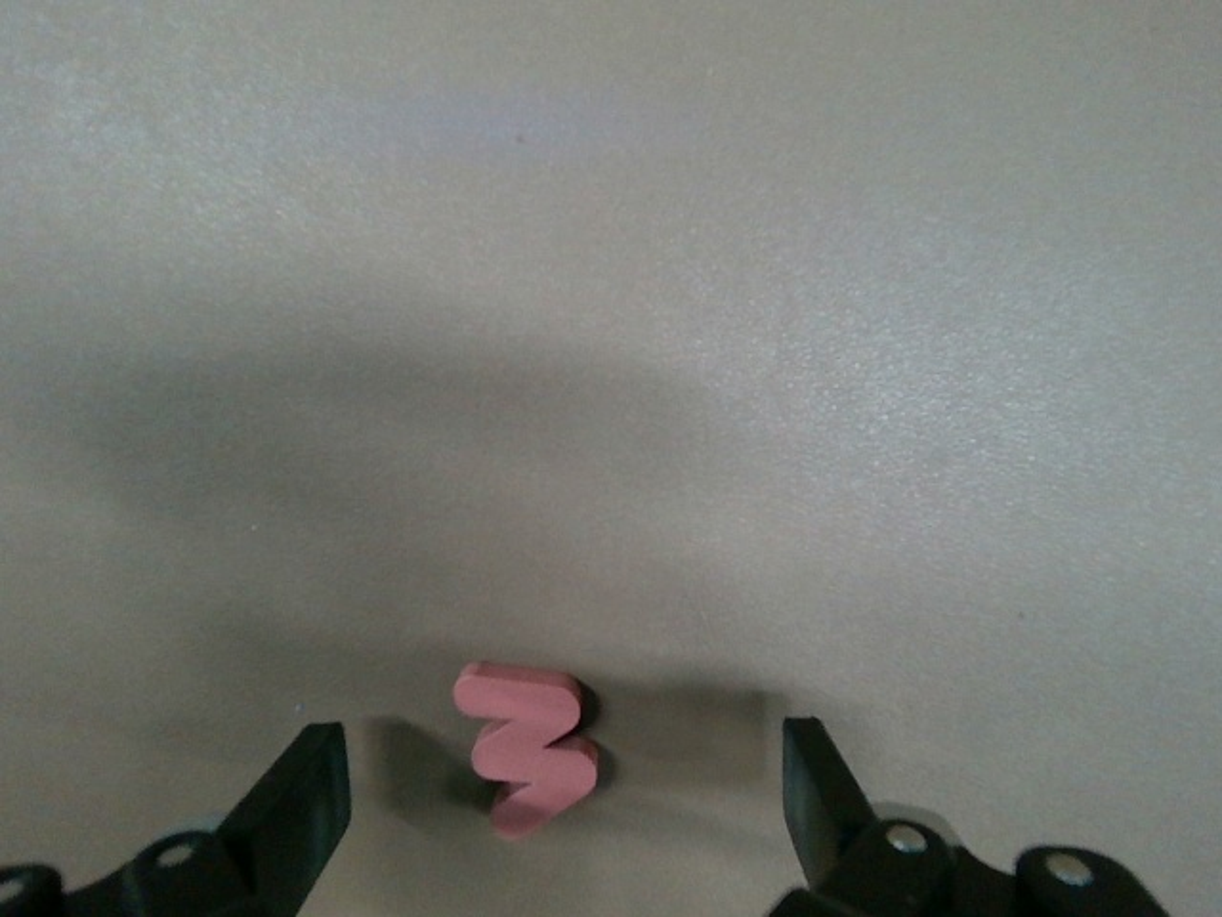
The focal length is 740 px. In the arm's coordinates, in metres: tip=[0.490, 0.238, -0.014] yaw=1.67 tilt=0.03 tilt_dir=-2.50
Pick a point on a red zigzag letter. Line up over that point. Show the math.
Red zigzag letter: pixel (529, 744)
Spot straight below the gripper: (566, 730)
Offset right in the image ≈ -0.007 m
Offset up in the image ≈ 0.004 m
Image right, in the arm's axes = (cos(yaw), sin(yaw)) = (cos(1.67), sin(1.67)) = (-0.099, 0.995)
Image up, in the arm's axes = (-sin(yaw), cos(yaw)) = (-0.995, -0.099)
Move = offset right × image right + offset up × image up = -0.007 × (-0.099, 0.995) + 0.004 × (-0.995, -0.099) = (-0.003, -0.007) m
Goal = tip + move = (0.490, 0.238) + (-0.003, -0.007) = (0.487, 0.231) m
Length of the move = √((-0.003)² + (-0.007)²) = 0.008 m
Lined up already (within 0.02 m)? 0.008 < 0.02, so yes
